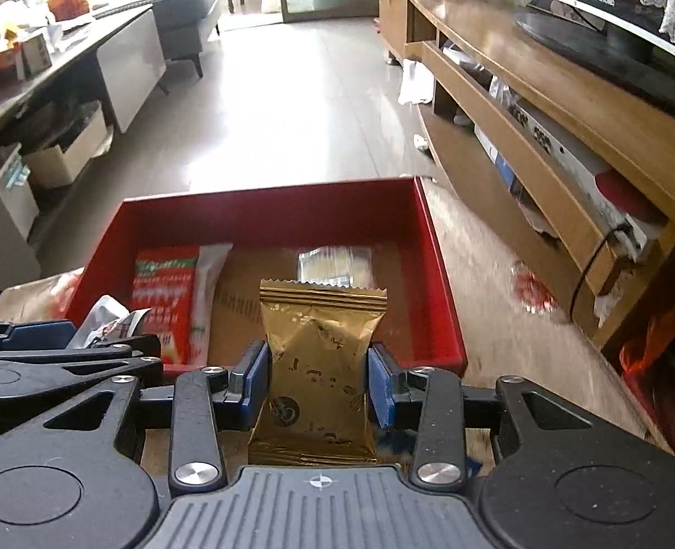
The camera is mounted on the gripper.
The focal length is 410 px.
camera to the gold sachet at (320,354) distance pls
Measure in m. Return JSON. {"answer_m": 0.133}
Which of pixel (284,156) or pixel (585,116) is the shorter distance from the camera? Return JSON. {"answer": "pixel (585,116)"}
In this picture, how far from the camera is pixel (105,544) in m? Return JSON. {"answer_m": 0.037}
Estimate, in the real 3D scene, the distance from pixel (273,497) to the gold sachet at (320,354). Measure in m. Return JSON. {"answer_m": 0.081}
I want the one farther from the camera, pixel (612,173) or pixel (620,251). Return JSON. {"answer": "pixel (612,173)"}
